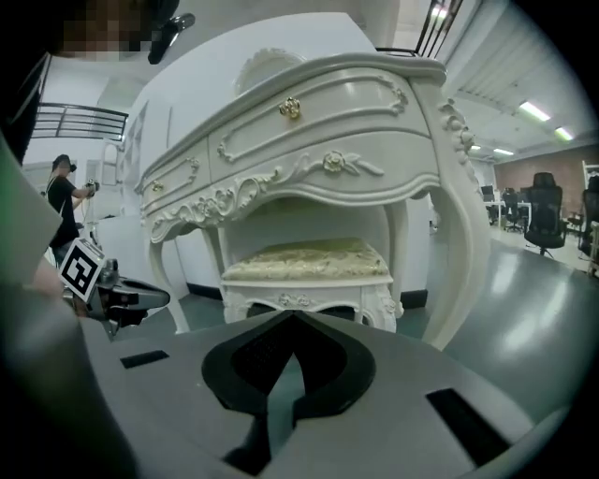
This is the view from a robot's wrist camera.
pixel of the stool = <308, 276>
